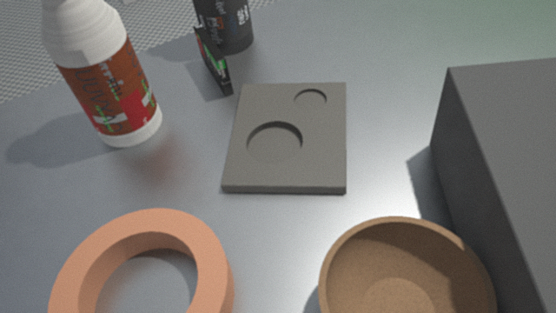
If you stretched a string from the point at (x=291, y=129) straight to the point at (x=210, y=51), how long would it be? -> 4 in
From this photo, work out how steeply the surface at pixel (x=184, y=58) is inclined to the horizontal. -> 0°
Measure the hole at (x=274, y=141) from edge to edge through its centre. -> 2 in
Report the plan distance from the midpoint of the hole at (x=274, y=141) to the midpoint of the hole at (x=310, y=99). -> 2 in
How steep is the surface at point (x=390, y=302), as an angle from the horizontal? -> 0°
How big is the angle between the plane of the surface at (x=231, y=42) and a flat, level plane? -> 89°
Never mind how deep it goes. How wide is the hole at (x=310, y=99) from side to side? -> 1 in
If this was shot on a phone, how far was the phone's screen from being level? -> 40°
